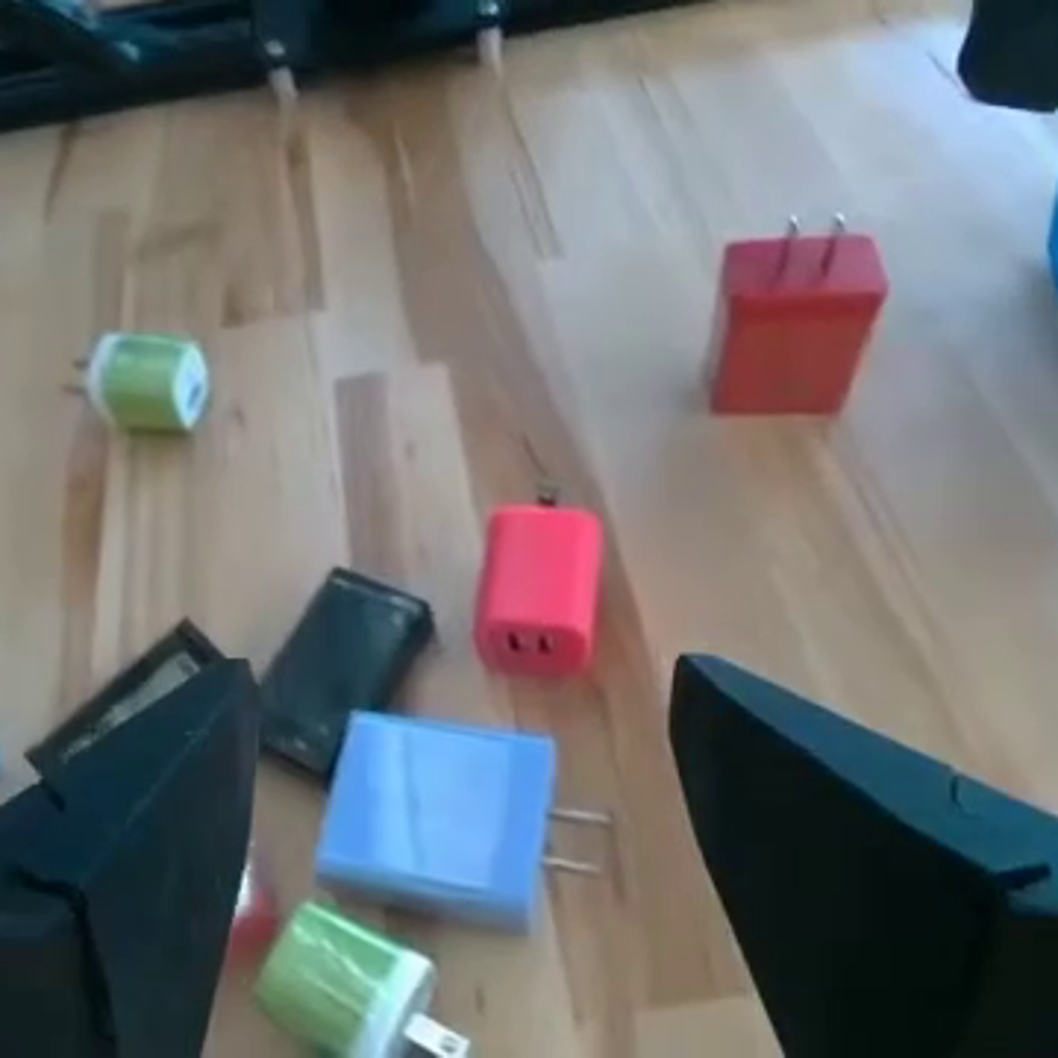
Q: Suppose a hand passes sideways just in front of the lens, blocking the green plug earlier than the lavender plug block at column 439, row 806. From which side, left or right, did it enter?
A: left
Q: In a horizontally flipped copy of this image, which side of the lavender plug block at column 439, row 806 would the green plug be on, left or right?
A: right
